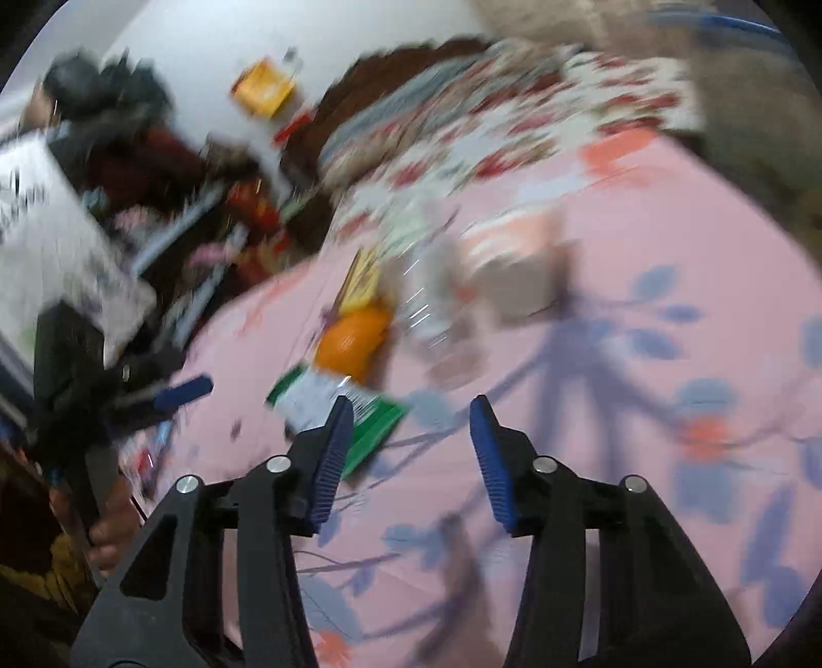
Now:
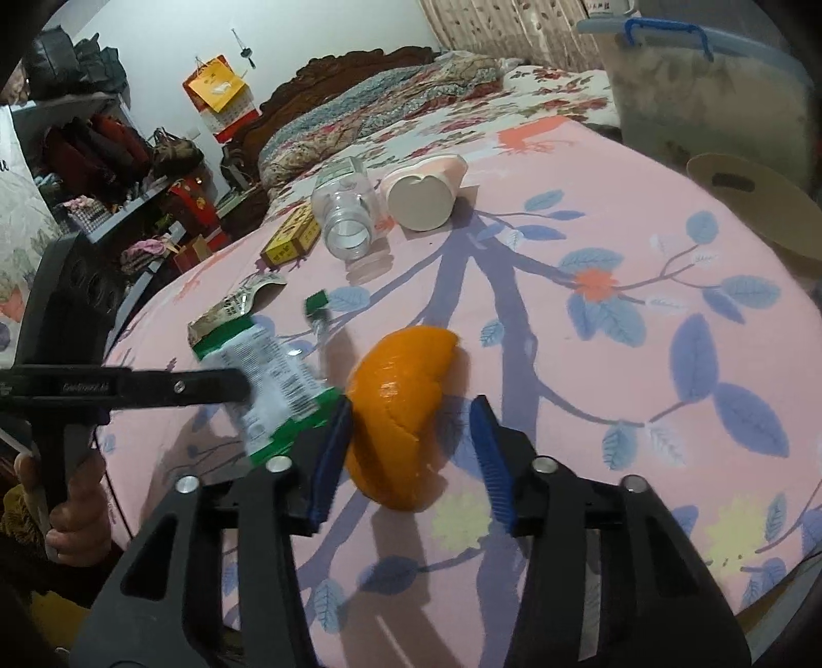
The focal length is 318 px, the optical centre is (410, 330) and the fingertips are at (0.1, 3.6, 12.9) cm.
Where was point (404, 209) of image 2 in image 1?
[498, 295]
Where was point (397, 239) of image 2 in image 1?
[488, 324]
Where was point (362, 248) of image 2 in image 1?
[448, 335]
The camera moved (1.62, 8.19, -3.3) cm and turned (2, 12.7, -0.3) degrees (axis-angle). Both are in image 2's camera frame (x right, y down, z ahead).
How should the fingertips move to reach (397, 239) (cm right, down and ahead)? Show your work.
Match in image 1: (488, 324)
Lens distortion: small
With the camera's turn undone = (488, 324) rotated by (-2, -12.7, 0.3) degrees = (416, 335)
Shift in y = 335 - 239 = 96 px
Pixels from centre = 335 - 330 = 5 px
Depth = (focal length · move down - pixels from centre · move ahead) / shift = (318 · 8.19 - 5 · (-3.3)) / 96 = (2604.42 - (-16.5)) / 96 = 2620.92 / 96 = 27.3 cm
Right of the camera ≈ -1.1 cm
Down from the camera ≈ -8.0 cm
From the fingertips = (right, down, depth) - fingertips = (-1.1, -8.0, 27.3) - (0.1, 3.6, 12.9) = (-1.2, -11.6, 14.4) cm
If I closed now, would that point be between the fingertips? no
